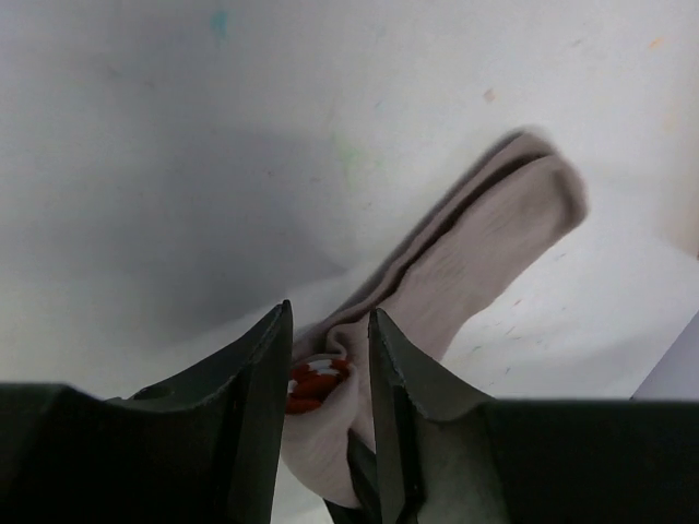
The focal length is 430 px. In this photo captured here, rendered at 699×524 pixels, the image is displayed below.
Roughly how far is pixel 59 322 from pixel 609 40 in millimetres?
237

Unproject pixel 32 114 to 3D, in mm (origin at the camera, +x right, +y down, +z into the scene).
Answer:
(-70, -33, 93)

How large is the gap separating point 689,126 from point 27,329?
0.358 m

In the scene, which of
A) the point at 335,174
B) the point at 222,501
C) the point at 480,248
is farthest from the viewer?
the point at 480,248

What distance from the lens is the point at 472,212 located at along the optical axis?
0.186 metres

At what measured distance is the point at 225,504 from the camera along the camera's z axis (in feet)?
0.244

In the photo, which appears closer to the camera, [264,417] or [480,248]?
[264,417]

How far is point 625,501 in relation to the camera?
0.029m

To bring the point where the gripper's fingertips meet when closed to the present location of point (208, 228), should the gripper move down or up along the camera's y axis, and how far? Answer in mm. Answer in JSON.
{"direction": "up", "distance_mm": 29}

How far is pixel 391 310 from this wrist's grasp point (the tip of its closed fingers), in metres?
0.050

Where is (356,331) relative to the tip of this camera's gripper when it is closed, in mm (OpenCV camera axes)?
(10, 11, 34)

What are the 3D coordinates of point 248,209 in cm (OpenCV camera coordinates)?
(-3.1, -1.8, 13.4)

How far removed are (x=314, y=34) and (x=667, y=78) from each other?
0.699 feet

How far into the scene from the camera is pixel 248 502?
8.7 centimetres

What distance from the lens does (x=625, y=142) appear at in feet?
0.780

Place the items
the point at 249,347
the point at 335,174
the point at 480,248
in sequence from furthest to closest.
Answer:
the point at 480,248
the point at 335,174
the point at 249,347

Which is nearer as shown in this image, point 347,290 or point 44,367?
point 44,367

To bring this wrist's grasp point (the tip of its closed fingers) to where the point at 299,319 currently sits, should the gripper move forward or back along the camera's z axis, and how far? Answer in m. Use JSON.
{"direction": "forward", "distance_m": 0.024}

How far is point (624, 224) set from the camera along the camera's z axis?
0.972 ft

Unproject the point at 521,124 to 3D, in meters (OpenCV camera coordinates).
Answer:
(0.075, -0.060, 0.182)

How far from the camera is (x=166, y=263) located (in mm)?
130

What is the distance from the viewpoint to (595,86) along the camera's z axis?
0.643 feet

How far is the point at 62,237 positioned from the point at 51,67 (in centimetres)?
4.2

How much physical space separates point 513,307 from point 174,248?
21.6cm

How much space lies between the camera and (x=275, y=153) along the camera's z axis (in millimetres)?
129

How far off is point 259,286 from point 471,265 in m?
0.106

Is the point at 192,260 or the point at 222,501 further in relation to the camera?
the point at 192,260
